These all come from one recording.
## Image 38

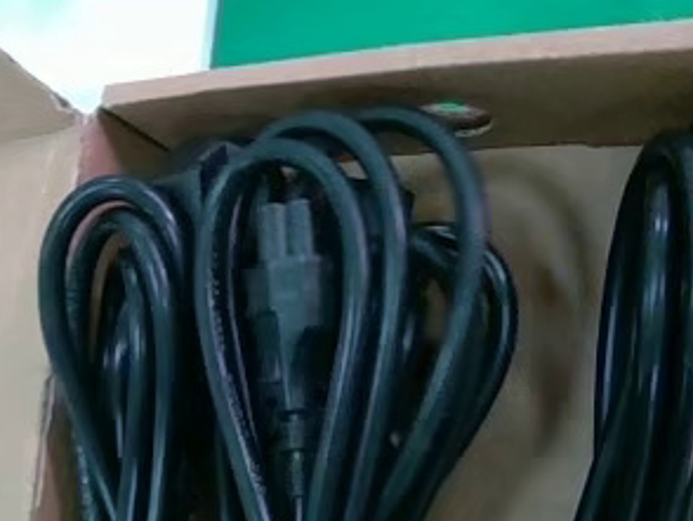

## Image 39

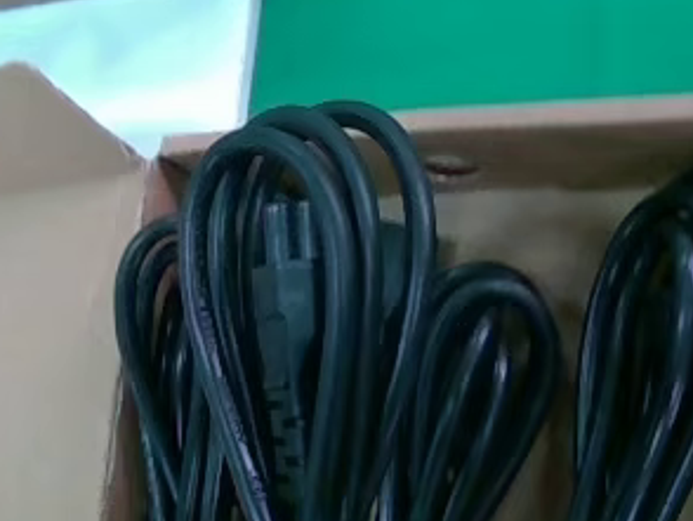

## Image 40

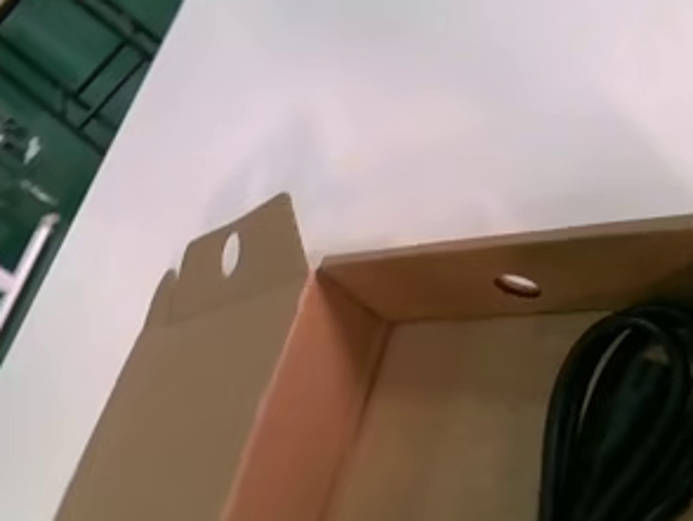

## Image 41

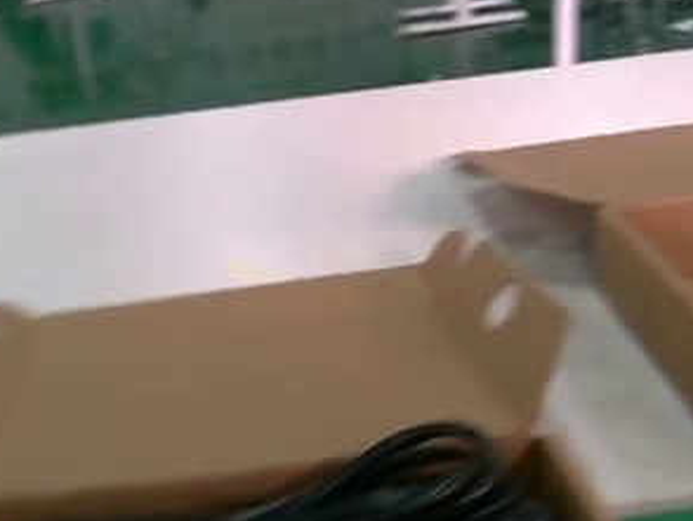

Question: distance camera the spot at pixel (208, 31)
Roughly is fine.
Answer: 399 cm

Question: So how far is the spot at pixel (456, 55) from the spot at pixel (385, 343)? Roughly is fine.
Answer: 303 cm

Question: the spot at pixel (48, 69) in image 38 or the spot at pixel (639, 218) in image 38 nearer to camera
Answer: the spot at pixel (639, 218) in image 38

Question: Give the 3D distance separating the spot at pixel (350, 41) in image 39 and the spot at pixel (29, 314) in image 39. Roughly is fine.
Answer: 15 cm

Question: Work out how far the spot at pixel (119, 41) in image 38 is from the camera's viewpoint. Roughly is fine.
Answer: 30 cm

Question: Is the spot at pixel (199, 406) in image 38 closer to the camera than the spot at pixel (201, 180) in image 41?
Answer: yep

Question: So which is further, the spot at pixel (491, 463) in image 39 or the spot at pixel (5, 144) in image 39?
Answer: the spot at pixel (5, 144) in image 39

